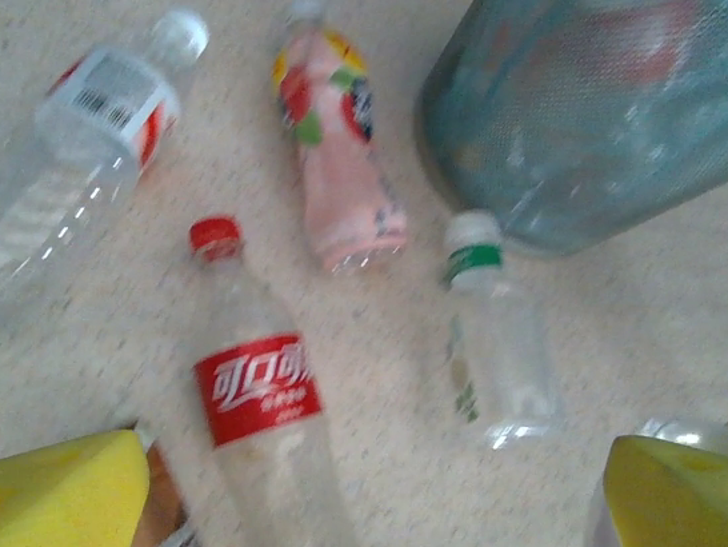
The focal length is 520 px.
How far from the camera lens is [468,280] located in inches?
14.18

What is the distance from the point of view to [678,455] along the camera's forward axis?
0.08 m

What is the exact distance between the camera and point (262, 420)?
0.25 metres

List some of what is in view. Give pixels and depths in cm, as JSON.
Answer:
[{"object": "red-labelled bottle", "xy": [262, 398], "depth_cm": 25.7}]

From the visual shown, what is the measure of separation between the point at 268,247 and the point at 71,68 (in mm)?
154

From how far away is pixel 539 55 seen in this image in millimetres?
308

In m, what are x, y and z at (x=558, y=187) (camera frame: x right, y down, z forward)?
(0.135, -0.060, 0.358)

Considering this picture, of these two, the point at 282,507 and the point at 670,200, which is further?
the point at 670,200

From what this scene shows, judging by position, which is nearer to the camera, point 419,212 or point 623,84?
point 623,84

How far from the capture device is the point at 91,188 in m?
0.27

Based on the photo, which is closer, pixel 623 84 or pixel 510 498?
pixel 623 84

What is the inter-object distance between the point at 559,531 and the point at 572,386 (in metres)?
0.11

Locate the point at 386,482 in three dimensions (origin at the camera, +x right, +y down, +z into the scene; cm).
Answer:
(1.4, 13.2, 32.7)

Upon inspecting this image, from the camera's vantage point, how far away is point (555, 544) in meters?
0.35

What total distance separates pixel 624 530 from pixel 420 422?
0.27 meters

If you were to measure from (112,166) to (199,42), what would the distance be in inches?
4.83

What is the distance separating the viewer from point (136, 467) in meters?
0.09

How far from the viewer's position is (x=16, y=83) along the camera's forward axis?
1.086ft
